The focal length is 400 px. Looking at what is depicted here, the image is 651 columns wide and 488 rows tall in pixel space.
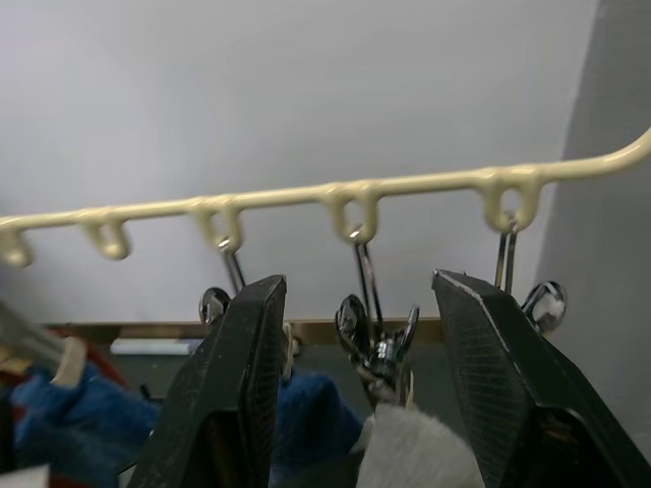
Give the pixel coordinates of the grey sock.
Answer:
[416, 451]

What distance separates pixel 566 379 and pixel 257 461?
0.053 m

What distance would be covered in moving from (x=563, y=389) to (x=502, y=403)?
1.0 cm

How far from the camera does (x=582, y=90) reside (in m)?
0.742

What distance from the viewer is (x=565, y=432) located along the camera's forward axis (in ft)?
0.197

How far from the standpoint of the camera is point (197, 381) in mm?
65

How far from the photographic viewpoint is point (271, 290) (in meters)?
0.088

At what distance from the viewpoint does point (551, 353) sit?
6.7cm

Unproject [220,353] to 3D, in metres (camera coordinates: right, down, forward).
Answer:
(-0.019, 0.020, 0.070)

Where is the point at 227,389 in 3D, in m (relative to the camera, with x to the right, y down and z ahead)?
(-0.016, 0.023, 0.063)

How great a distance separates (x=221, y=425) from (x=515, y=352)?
0.050m

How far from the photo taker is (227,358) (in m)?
0.068

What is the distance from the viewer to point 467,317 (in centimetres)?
8.4

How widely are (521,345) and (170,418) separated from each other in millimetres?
59

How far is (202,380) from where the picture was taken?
65 millimetres
